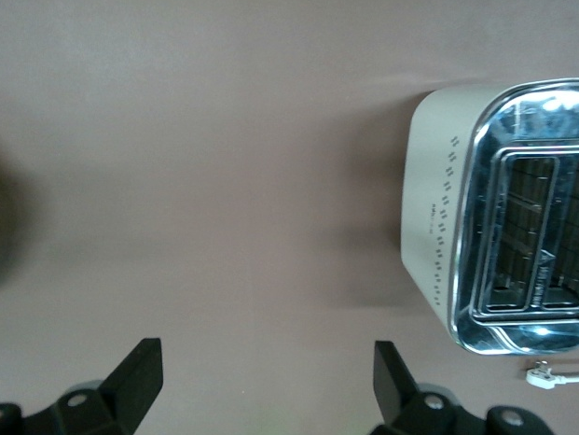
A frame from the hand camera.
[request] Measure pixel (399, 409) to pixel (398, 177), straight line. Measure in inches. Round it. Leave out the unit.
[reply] 15
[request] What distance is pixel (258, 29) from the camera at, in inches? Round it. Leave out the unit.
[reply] 16
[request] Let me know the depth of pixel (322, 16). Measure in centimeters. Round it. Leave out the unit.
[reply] 41
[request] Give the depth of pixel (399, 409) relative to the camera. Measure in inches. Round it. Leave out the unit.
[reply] 4
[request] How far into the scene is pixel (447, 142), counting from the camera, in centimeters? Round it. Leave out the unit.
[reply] 33
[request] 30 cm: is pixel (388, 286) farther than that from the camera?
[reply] yes
